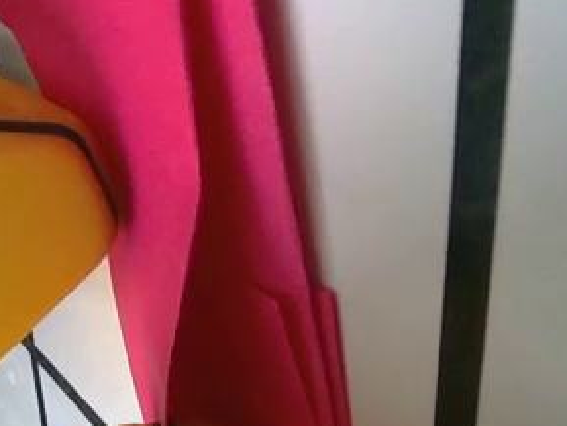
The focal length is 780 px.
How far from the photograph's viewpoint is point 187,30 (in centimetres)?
7.0

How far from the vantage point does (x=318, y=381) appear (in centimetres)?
7.6

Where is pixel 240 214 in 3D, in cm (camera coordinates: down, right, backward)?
(0.0, -0.4, -7.5)

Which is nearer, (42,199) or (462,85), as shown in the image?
(462,85)

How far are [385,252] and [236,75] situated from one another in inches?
0.79

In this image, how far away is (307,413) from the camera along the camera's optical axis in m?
0.08

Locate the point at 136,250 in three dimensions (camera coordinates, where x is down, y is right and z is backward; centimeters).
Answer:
(0.4, -1.7, -9.0)

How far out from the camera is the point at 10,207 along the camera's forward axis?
0.271ft

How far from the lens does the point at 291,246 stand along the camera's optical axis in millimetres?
72

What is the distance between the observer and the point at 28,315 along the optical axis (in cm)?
8.6

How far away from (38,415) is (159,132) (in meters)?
0.11

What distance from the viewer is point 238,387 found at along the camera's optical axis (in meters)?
0.09

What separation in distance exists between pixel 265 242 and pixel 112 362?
0.06 m

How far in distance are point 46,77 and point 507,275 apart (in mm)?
66

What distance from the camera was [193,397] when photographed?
0.304ft

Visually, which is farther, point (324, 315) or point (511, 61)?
point (324, 315)

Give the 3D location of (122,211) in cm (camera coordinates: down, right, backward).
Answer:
(0.0, -1.9, -9.2)

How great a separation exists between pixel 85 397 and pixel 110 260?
0.04 m

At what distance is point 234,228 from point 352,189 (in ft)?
0.05

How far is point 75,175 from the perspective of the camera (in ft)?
0.28

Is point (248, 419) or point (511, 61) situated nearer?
point (511, 61)
